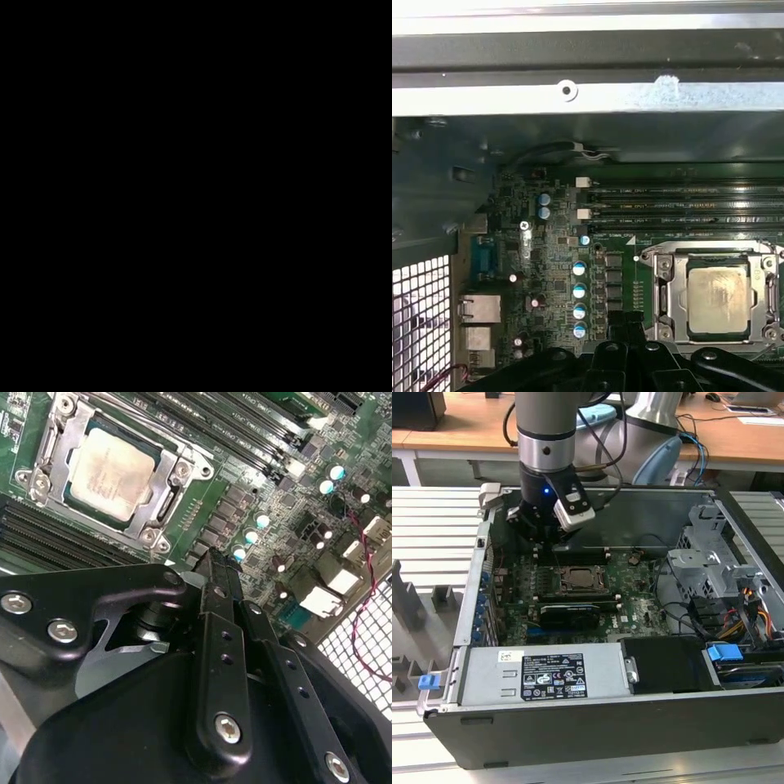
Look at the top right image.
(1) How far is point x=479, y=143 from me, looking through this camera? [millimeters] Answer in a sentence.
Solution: The estimated depth of point x=479, y=143 from the camera is 152 millimeters.
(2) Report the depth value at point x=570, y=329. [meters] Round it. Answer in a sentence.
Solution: Measured from the camera, point x=570, y=329 is 0.22 meters away.
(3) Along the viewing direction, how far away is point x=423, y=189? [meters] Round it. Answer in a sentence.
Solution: Measured from the camera, point x=423, y=189 is 0.12 meters away.
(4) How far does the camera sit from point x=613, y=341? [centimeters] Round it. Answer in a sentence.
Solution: Point x=613, y=341 has a depth from the camera of 11 centimeters.
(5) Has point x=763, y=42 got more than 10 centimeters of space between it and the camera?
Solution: No.
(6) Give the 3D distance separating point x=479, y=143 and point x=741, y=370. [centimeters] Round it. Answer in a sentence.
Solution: The straight-line distance between point x=479, y=143 and point x=741, y=370 is 14 centimeters.
